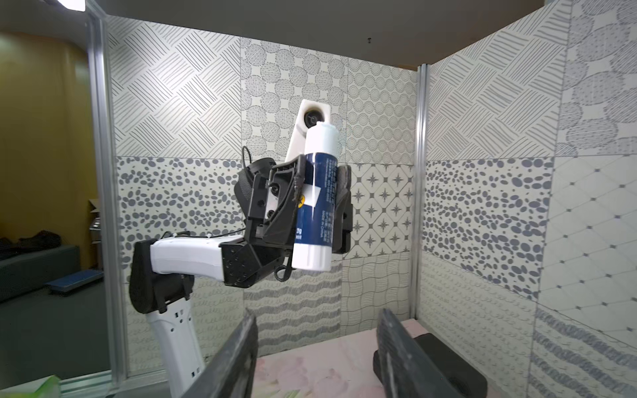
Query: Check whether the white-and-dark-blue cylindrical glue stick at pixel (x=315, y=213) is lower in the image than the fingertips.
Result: no
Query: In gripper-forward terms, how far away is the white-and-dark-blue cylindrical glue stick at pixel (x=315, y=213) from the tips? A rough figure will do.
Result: 6 centimetres
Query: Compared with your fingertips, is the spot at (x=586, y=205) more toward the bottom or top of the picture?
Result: top
